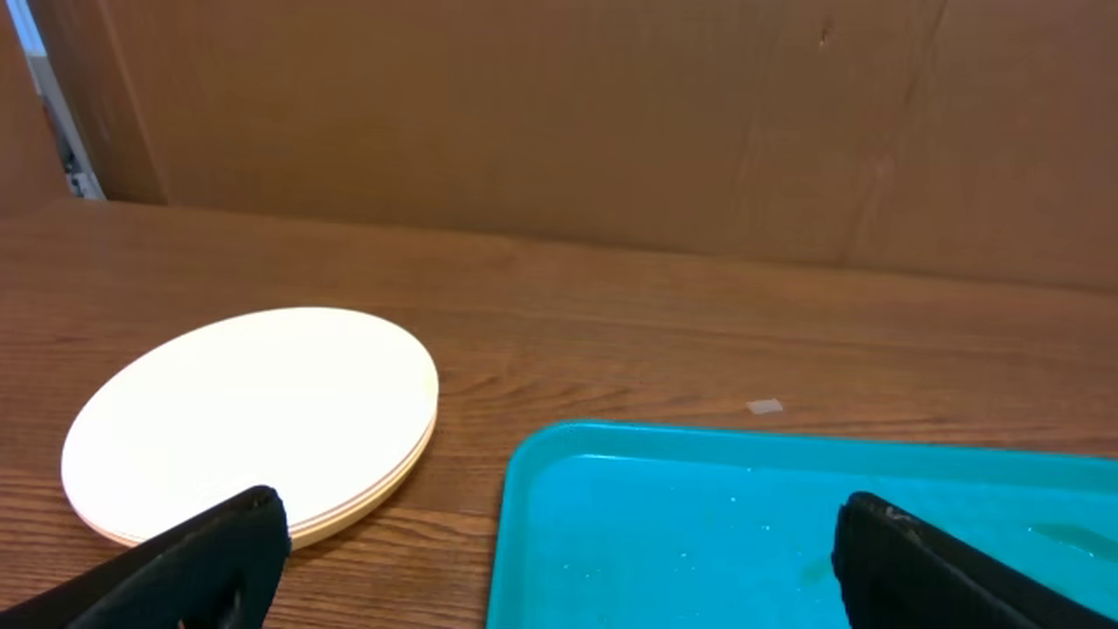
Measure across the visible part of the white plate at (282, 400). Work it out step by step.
Real span ≈ 18.7 cm
Opposite edges: (69, 434), (435, 409)
Apparent span = √((435 − 69)² + (434 − 409)²) = 367 px
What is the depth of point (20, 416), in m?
0.33
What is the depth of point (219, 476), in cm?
29.8
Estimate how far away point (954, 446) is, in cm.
37.8
